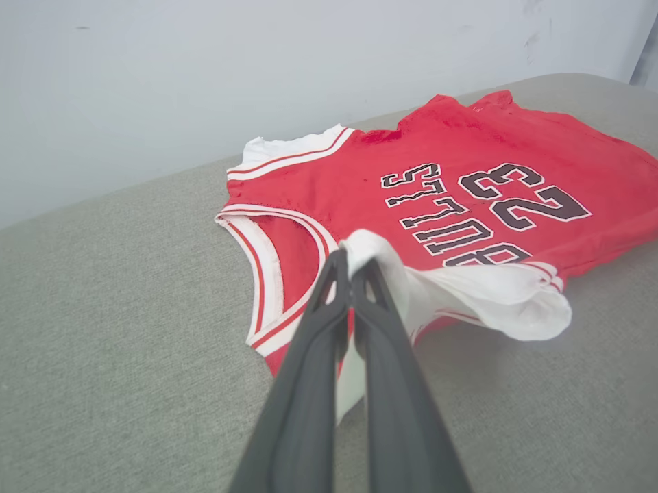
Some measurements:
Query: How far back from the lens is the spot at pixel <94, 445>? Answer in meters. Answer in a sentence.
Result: In this image, the depth of the spot at pixel <94, 445> is roughly 0.204 m.
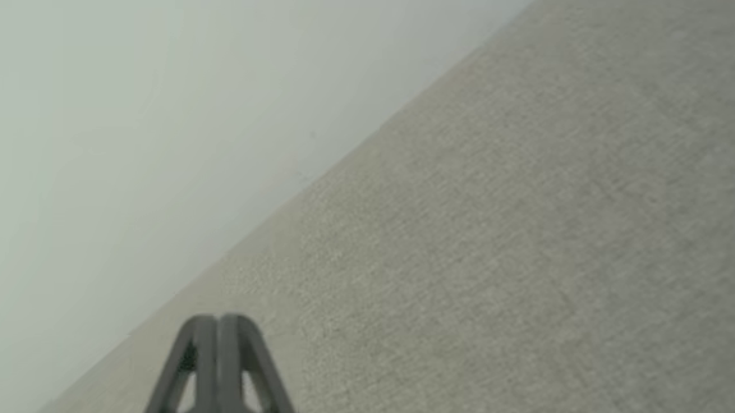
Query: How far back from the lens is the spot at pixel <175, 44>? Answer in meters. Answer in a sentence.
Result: In this image, the depth of the spot at pixel <175, 44> is roughly 0.536 m.
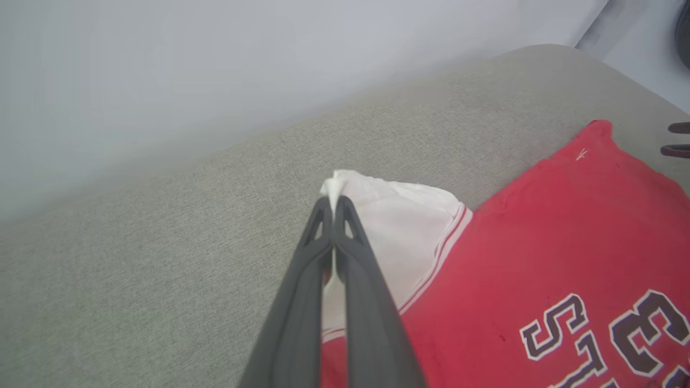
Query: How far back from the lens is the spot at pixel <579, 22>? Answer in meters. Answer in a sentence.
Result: In this image, the depth of the spot at pixel <579, 22> is roughly 0.776 m.
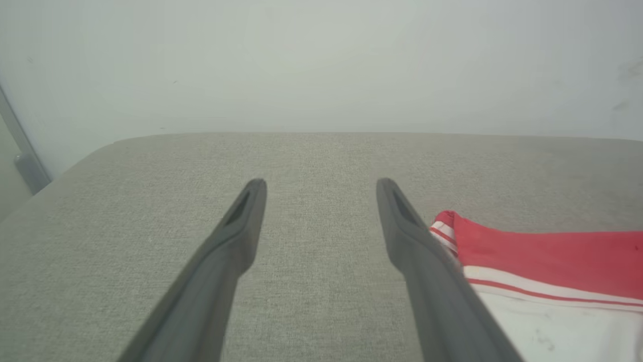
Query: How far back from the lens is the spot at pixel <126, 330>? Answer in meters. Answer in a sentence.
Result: In this image, the depth of the spot at pixel <126, 330> is roughly 0.201 m.
